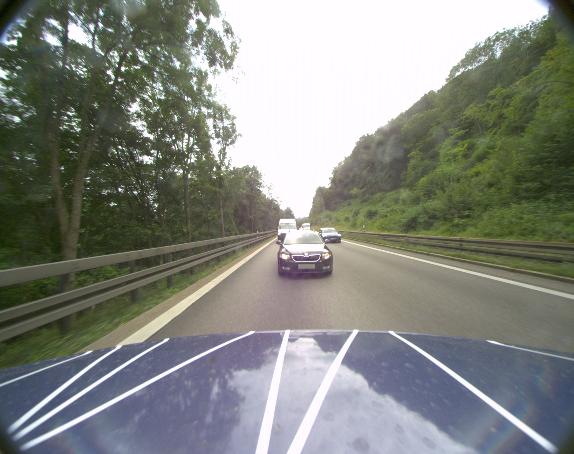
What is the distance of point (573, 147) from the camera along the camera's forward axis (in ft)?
26.7

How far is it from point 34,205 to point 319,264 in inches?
369

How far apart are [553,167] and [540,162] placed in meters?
1.13

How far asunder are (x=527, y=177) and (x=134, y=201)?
78.9 ft

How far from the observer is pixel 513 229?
347 inches

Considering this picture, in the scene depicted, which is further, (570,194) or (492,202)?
(492,202)

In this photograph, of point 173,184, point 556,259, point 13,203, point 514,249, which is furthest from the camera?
point 173,184

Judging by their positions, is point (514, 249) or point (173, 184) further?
point (173, 184)

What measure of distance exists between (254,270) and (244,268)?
2.04 ft

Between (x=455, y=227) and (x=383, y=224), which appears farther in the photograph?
(x=383, y=224)

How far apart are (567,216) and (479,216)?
4.08 m

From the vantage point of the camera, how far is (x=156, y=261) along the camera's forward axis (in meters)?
4.97

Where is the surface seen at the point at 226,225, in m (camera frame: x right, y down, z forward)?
(-7.49, -0.45, 24.35)

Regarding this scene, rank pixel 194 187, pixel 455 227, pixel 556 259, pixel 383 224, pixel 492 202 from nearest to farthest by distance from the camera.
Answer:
pixel 556 259 → pixel 492 202 → pixel 455 227 → pixel 194 187 → pixel 383 224

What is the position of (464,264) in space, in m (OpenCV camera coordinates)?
(6.65, 1.32, 7.60)

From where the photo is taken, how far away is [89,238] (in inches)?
410

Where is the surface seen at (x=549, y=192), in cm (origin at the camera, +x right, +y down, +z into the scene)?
(1173, -167, 904)

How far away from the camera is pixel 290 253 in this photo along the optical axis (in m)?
7.38

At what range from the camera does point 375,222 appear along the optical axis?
29.2m

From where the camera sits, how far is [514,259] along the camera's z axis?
6.57m

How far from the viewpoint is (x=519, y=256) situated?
6208mm

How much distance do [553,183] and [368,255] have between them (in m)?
8.56

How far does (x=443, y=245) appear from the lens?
960cm
